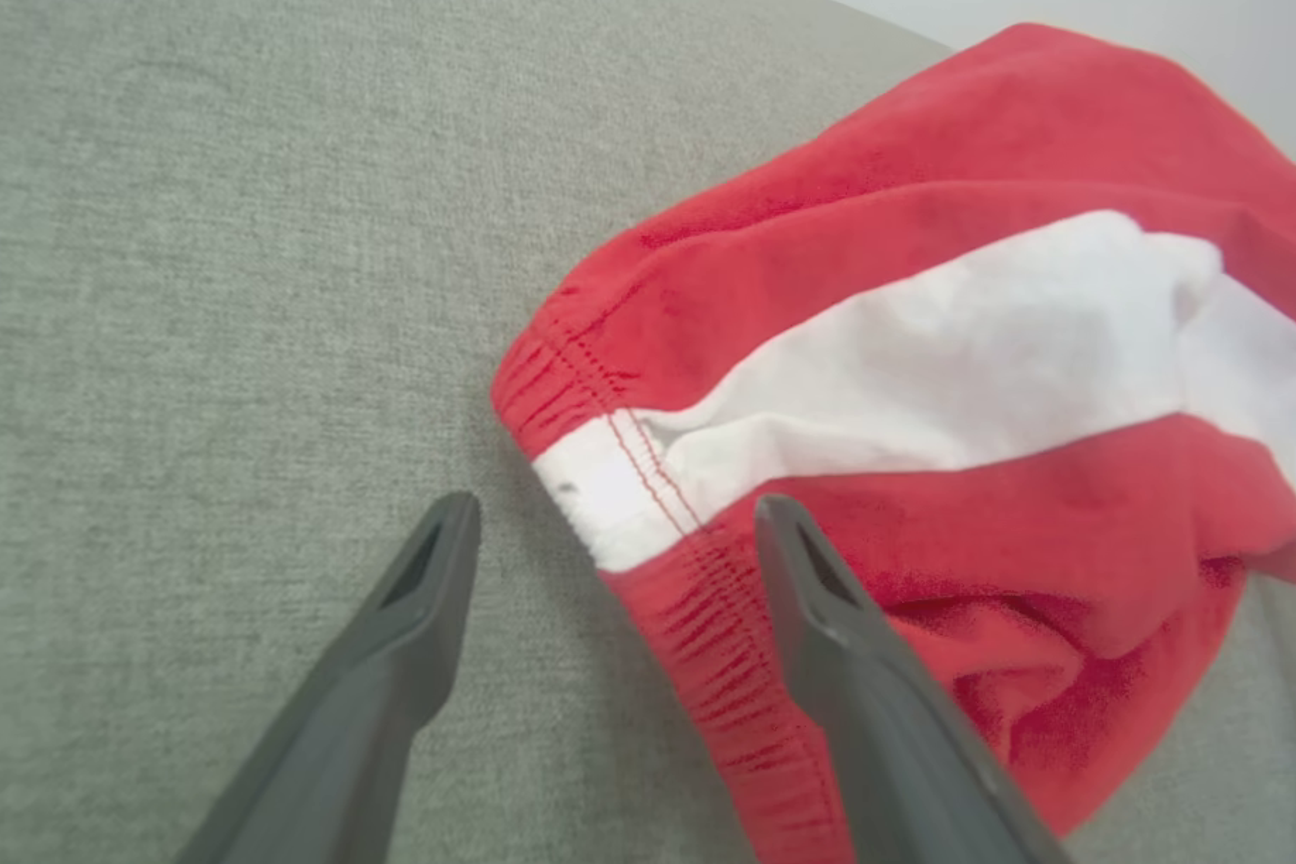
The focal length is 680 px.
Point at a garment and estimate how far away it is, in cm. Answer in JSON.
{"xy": [1021, 329], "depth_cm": 11.6}
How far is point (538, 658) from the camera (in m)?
0.118
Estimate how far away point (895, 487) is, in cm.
12.1
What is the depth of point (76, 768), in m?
0.088
